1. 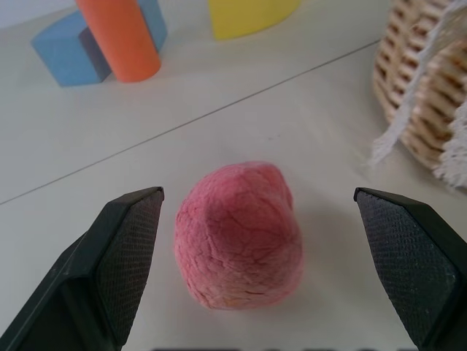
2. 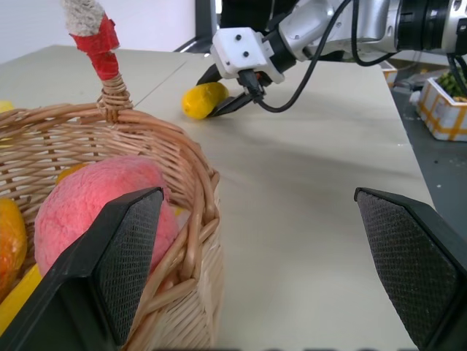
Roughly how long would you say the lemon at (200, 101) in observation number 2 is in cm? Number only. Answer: 6.3
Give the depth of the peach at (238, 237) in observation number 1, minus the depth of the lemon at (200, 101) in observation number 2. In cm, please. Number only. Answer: -28.2
